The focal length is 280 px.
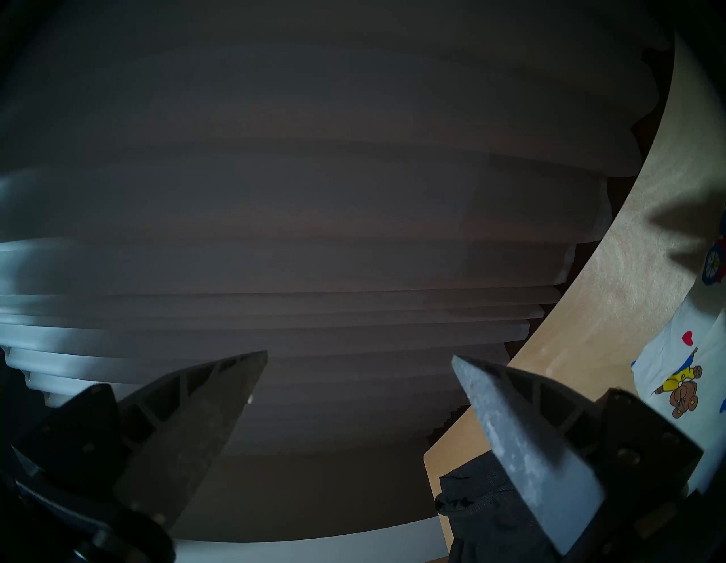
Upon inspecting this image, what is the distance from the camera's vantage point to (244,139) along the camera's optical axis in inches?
23.08

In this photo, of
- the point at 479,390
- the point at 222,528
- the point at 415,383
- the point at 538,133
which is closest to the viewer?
the point at 479,390

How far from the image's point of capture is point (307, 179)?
0.668 m

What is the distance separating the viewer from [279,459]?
1.988 meters

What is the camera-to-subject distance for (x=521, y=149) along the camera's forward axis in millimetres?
678

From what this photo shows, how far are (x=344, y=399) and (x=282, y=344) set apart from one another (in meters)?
0.556

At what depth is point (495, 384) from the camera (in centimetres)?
8.3

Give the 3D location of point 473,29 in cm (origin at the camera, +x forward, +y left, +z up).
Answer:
(47.7, -23.9, 52.3)

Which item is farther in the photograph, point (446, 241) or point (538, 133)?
point (446, 241)

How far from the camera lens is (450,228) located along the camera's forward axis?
818 mm

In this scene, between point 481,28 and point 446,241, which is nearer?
point 481,28

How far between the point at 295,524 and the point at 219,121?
2.313 meters

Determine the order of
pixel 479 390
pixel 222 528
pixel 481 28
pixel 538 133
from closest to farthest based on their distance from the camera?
pixel 479 390 < pixel 481 28 < pixel 538 133 < pixel 222 528

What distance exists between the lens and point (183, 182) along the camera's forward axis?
0.626 metres

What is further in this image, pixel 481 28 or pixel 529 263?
pixel 529 263

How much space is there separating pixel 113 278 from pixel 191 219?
1.243 feet

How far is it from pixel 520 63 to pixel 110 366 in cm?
177.4

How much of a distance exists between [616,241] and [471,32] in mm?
559

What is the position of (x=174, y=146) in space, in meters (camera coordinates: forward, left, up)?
(0.568, 0.421, 0.304)

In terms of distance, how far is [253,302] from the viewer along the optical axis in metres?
0.897

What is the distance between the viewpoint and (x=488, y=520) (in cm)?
34.5

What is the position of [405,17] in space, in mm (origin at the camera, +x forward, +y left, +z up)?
(457, -90, 515)

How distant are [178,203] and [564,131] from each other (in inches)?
40.96
